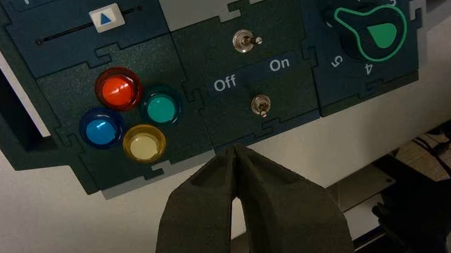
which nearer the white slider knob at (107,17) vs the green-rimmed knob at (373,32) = the white slider knob
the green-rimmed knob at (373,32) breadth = 5 centimeters
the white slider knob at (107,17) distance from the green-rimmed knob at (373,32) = 19 centimeters
